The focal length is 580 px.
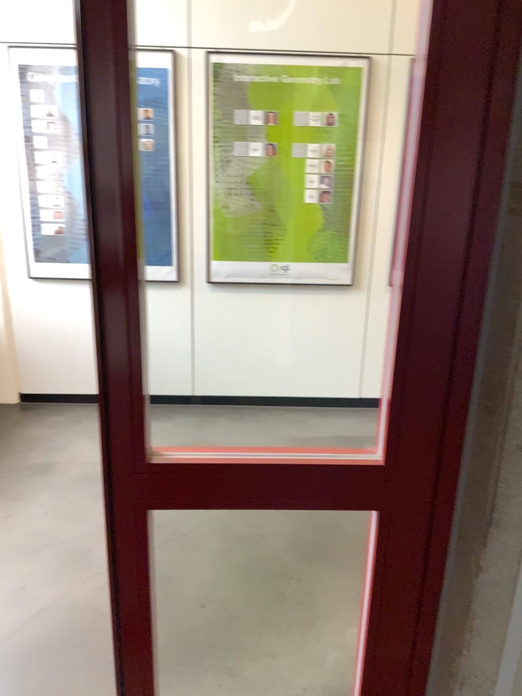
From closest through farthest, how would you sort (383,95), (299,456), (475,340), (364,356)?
1. (475,340)
2. (299,456)
3. (383,95)
4. (364,356)

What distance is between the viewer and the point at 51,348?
371 centimetres

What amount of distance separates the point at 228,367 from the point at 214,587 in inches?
68.0

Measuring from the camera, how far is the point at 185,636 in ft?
6.59

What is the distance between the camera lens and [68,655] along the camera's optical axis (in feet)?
6.29

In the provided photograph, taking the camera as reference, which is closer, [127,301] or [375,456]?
[127,301]

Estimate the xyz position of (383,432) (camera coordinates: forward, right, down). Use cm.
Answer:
(100, 21, 16)

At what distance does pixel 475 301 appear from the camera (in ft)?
2.98

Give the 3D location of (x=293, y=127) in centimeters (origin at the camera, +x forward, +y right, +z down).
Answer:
(333, 19, -122)

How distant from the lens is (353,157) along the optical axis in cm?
343

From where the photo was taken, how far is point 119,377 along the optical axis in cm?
93

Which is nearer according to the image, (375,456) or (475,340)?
(475,340)

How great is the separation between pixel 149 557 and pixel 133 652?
1227 mm

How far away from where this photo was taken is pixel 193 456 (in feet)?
3.29

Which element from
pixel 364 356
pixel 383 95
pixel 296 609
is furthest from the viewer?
pixel 364 356

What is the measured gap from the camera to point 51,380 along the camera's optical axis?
3.77m

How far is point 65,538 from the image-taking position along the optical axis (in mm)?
2482

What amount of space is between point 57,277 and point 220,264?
101 centimetres

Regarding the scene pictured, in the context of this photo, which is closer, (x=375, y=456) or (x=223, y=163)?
(x=375, y=456)

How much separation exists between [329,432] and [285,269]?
1062 millimetres

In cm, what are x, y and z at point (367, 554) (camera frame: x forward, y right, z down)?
(106, 20, 39)

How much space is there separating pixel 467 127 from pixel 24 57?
311cm

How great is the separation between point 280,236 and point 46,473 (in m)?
1.87
